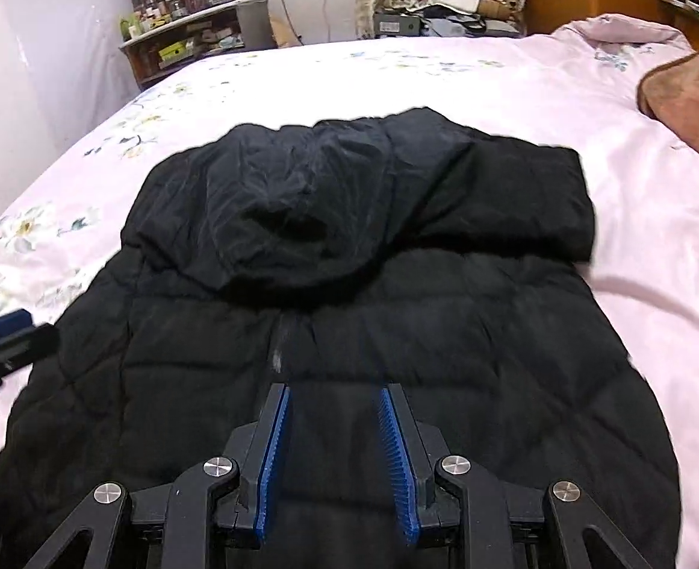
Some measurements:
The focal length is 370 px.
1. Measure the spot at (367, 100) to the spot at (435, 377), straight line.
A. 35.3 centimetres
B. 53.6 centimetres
B.
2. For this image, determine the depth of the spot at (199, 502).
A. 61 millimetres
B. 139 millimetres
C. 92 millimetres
A.
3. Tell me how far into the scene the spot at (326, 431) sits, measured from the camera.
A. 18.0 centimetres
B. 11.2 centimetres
A.
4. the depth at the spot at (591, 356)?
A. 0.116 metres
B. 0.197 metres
B.
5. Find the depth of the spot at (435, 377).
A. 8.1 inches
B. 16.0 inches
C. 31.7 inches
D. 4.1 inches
A.
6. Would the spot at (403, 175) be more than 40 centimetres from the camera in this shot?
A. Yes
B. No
B.
